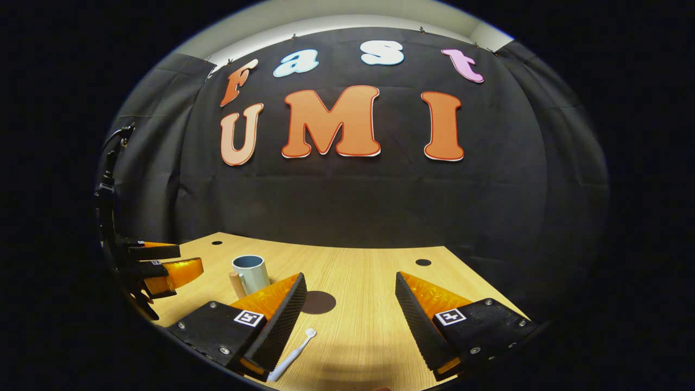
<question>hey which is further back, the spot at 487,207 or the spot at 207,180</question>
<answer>I think the spot at 207,180.</answer>
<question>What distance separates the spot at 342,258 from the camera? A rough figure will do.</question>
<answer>Depth: 544 millimeters.</answer>
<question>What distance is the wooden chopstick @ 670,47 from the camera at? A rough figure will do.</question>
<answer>I can't answer that: there isn't a wooden chopstick in the photo.</answer>
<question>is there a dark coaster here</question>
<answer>yes</answer>
